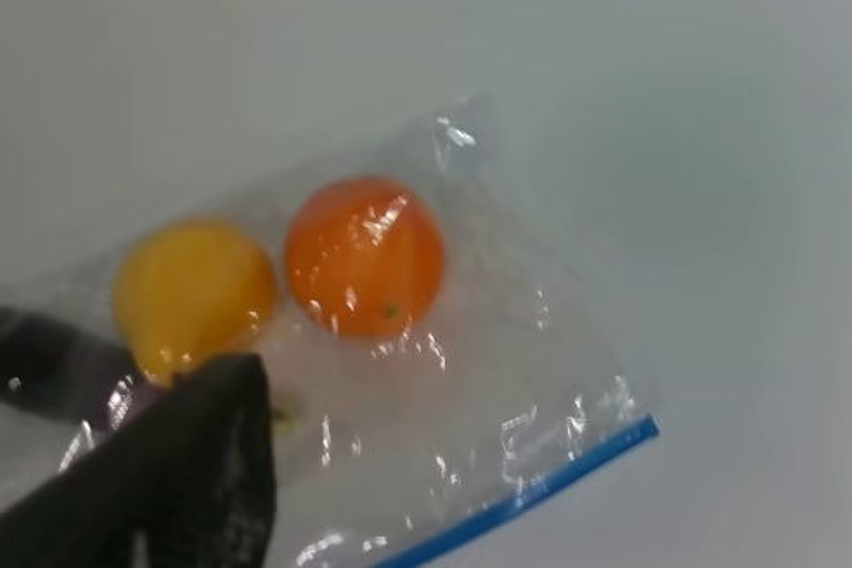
1. How far ahead of your fingertips is the bag located at [421, 437], counting only the way the gripper faces (centimetres)?
28.4 centimeters.
2. How far ahead of your fingertips is the blue strip, counting only the way the gripper faces (centimetres)?
27.3 centimeters.
3. How far ahead of your fingertips is the orange located at [364, 246], counting only the way the gripper faces (centimetres)?
32.9 centimeters.
4. Relative to my fingertips, how far to the side is the bag located at [421, 437] (centimetres)?
Left 6.1 centimeters.
5. In the tool frame, what's the up-or-down component of the offset to the blue strip from the tool axis (centimetres)?
Down 20.6 centimeters.
6. Side of the blue strip with respect to the end effector: left or right?
Right.
7. In the left-right direction, how far is the orange located at [364, 246] from the fingers (centimetres)?
Left 8.9 centimeters.
